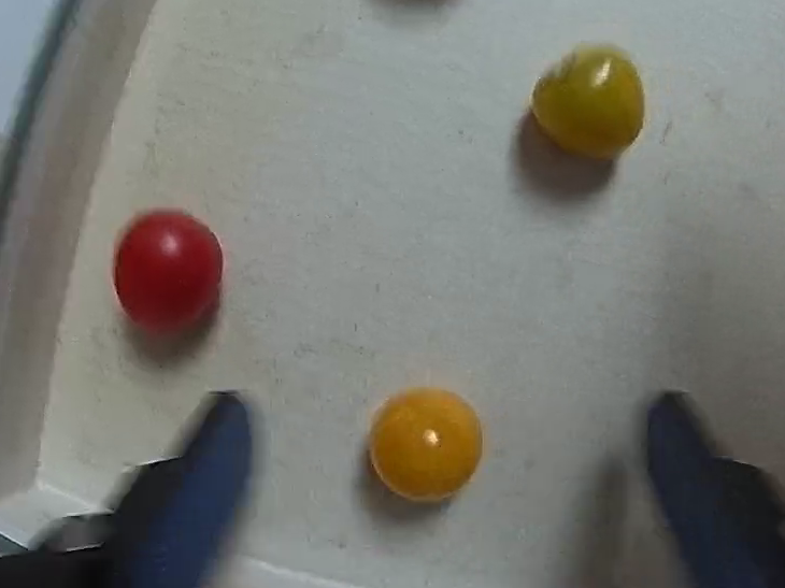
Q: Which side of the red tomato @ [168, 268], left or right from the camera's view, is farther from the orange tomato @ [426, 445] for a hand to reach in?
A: left
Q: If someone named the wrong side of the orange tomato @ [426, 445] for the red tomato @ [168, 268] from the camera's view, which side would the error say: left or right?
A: right
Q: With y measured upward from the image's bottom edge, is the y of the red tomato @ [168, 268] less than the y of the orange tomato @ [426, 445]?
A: no
